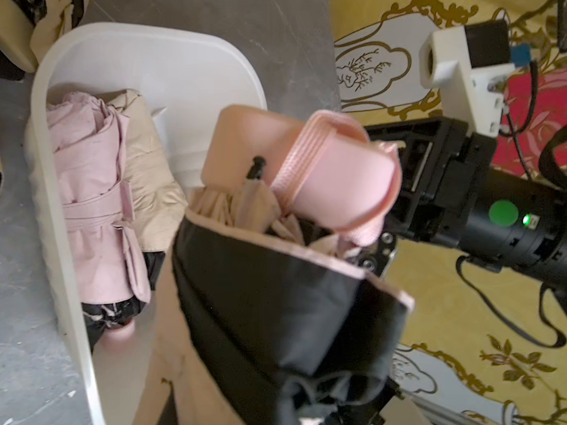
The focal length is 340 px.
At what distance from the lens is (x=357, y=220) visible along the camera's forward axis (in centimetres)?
8.9

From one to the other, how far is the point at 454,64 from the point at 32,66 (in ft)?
0.996

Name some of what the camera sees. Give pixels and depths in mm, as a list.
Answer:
- handle [323,173]: 88 mm
- stored beige umbrella [148,179]: 269 mm
- stored pink umbrella [95,210]: 216 mm

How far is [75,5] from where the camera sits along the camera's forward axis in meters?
0.237

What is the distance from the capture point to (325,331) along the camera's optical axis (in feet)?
0.245

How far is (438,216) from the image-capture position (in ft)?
0.740

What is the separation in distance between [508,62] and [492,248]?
113mm

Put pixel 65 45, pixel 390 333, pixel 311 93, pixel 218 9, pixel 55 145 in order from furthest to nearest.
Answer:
1. pixel 311 93
2. pixel 218 9
3. pixel 55 145
4. pixel 65 45
5. pixel 390 333

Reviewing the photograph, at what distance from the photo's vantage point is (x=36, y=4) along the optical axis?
209 millimetres

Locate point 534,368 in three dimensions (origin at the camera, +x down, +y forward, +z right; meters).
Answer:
(0.221, 0.606, 0.368)

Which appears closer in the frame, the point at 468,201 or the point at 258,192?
the point at 258,192

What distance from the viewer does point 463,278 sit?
62.6 cm

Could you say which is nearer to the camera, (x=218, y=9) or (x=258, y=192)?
(x=258, y=192)

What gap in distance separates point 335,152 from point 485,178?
0.541 ft

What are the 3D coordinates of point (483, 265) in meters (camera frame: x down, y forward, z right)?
(0.033, 0.261, 0.129)

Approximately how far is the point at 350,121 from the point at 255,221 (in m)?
0.038

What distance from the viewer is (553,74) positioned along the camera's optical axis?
495 mm

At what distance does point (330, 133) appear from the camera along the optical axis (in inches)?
3.52
